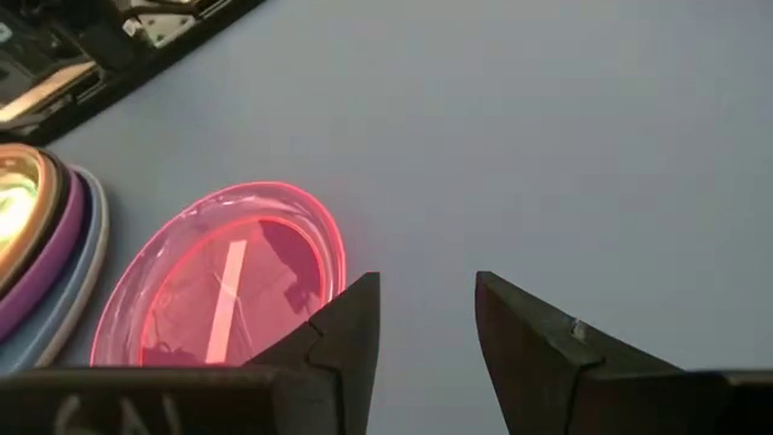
The Euclidean distance from the gripper fingertips to the purple plate at (x=19, y=301) is 26 cm.
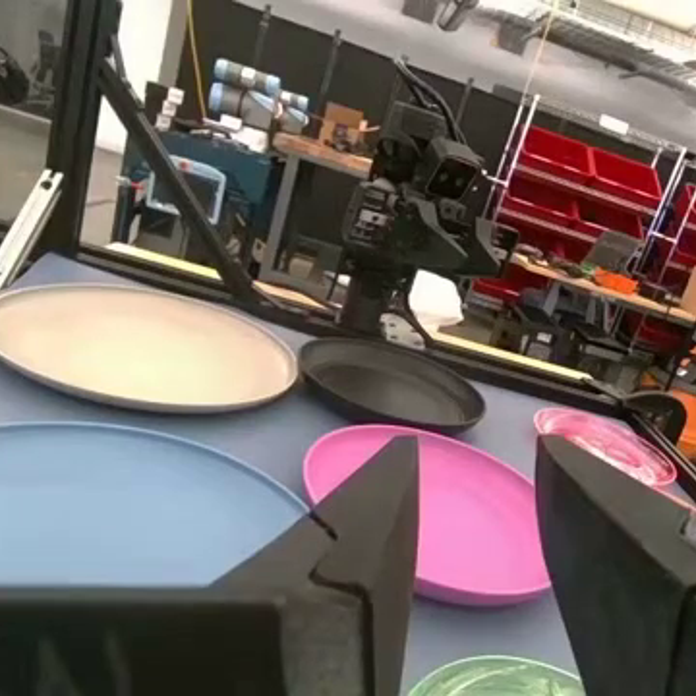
The Euclidean distance from the gripper fingertips to the large light-blue plate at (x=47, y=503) is 31 cm.
